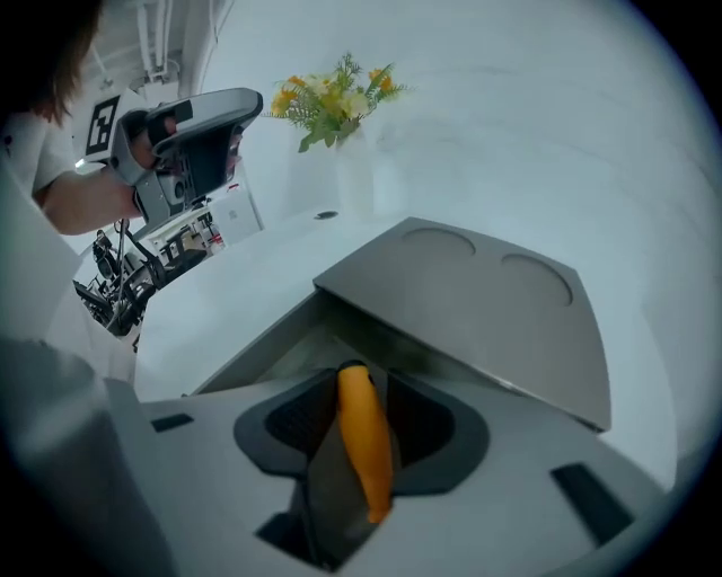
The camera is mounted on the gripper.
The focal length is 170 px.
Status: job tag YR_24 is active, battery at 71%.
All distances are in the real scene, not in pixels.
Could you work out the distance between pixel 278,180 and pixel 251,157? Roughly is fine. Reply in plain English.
The distance from pixel 278,180 to pixel 251,157 is 0.30 meters.

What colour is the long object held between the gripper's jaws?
It is orange.

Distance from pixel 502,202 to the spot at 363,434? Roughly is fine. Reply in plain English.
The direct distance between the spot at 363,434 and pixel 502,202 works out to 0.39 meters.

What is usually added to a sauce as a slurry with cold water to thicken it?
Cornstarch

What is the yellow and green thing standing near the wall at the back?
It is a bunch of flowers with leaves in a vase.

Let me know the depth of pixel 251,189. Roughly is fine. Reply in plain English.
Looking through the camera, pixel 251,189 is about 0.87 meters away.

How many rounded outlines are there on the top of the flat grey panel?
There are two rounded outlines.

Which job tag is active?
YR_24

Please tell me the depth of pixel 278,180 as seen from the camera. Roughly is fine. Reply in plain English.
Relative to the camera, pixel 278,180 sits at a depth of 0.66 meters.

